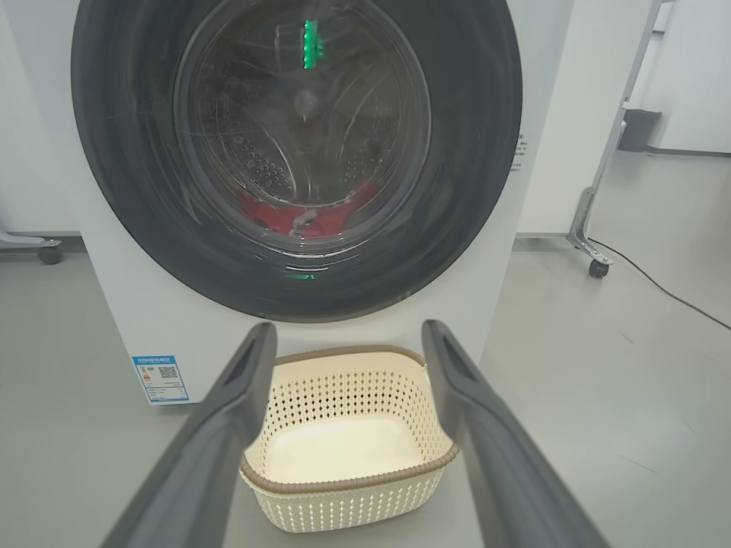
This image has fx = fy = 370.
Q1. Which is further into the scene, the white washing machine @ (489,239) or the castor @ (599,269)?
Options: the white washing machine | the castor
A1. the castor

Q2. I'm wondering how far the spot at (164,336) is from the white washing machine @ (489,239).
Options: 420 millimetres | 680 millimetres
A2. 420 millimetres

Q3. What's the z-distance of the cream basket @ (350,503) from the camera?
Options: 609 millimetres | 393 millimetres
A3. 393 millimetres

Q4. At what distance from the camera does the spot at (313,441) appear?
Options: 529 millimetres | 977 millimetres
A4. 529 millimetres

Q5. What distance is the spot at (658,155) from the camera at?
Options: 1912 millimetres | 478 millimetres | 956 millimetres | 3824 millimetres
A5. 1912 millimetres

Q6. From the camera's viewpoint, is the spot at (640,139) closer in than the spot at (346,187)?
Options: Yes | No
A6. No

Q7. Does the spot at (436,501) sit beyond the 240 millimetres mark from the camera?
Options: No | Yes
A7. Yes

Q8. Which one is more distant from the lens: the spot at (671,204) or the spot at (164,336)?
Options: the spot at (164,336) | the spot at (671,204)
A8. the spot at (671,204)

